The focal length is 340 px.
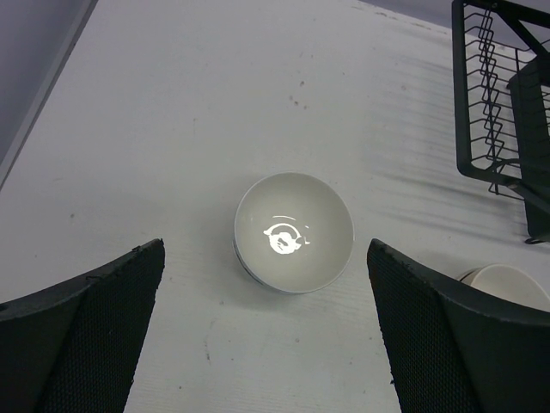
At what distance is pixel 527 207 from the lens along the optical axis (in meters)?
0.450

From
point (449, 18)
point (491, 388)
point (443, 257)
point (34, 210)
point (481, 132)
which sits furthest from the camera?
point (449, 18)

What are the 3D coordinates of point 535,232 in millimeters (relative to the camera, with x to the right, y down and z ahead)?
(336, 31, 436)

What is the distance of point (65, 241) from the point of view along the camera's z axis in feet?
1.179

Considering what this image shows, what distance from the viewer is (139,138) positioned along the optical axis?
414mm

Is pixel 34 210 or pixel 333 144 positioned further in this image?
pixel 333 144

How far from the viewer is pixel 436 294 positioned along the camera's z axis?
8.6cm

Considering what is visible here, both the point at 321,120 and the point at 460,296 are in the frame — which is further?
the point at 321,120

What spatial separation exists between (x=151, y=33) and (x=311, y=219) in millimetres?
354

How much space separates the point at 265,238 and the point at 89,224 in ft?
0.642

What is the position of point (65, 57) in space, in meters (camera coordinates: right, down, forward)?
(-0.285, -0.201, 0.439)

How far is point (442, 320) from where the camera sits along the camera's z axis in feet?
0.273

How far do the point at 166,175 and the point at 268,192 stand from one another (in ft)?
0.472

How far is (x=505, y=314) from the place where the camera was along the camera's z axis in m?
0.066

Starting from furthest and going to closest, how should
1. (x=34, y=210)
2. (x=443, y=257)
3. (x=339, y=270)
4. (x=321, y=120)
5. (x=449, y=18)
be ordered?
(x=449, y=18) > (x=321, y=120) > (x=443, y=257) > (x=34, y=210) > (x=339, y=270)

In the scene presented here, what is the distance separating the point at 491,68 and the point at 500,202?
244 millimetres

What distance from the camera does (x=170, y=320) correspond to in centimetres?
35.2

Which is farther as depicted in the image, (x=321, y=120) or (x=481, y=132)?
(x=481, y=132)

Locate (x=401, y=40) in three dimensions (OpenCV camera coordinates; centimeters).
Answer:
(20.1, -28.0, 55.2)

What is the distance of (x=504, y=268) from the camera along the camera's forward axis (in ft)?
1.147

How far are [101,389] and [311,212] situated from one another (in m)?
0.276

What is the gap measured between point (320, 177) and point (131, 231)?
0.239 meters

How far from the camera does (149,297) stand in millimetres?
130
